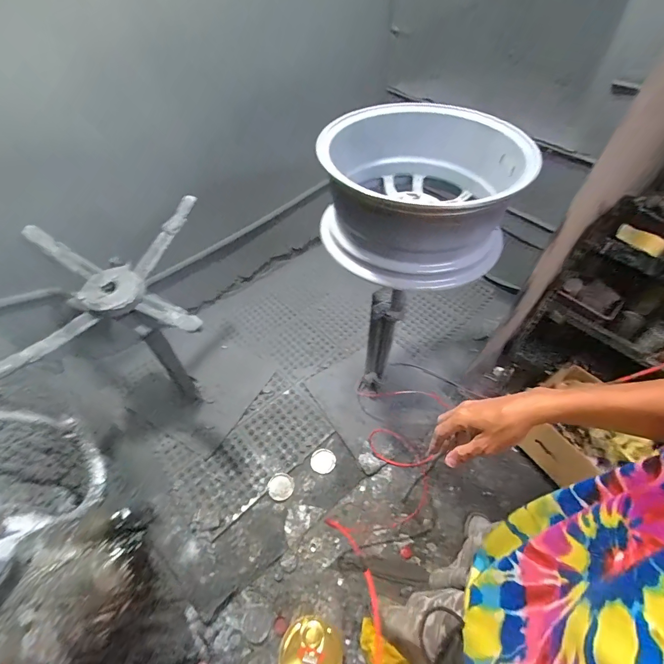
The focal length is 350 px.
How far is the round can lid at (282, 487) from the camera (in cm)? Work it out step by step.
Edge pixels: (280, 473), (280, 502)
Physical size ≈ 11.4 cm
Apparent size = 502 - 473 = 29 px
Distance from the camera = focal length · physical size / apparent size = 350 · 11.4 / 29 = 137.6 cm
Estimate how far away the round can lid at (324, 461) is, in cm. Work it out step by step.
Edge pixels: (322, 448), (322, 475)
Physical size ≈ 11.1 cm
Apparent size = 475 - 448 = 27 px
Distance from the camera = focal length · physical size / apparent size = 350 · 11.1 / 27 = 143.9 cm
